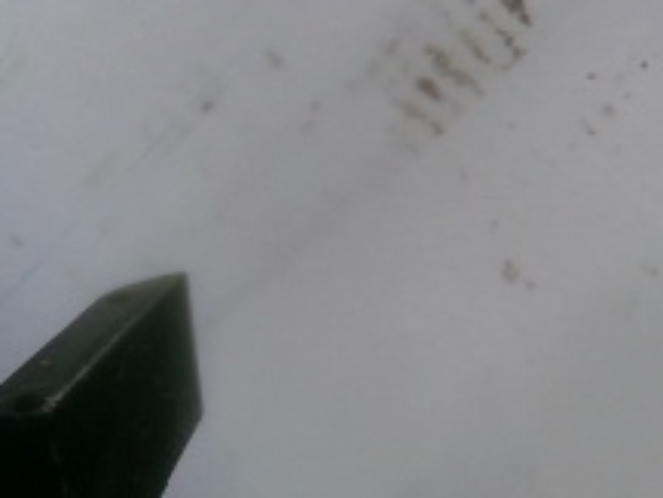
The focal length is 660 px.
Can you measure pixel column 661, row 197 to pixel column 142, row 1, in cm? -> Around 22.0cm.
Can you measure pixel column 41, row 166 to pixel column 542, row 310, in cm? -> Around 21.0cm.
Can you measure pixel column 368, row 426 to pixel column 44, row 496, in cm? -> Around 22.0cm.
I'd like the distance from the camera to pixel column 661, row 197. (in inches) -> About 10.4in from the camera.
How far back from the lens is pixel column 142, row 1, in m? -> About 0.265m.
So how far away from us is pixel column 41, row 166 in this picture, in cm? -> 27.3cm or so.
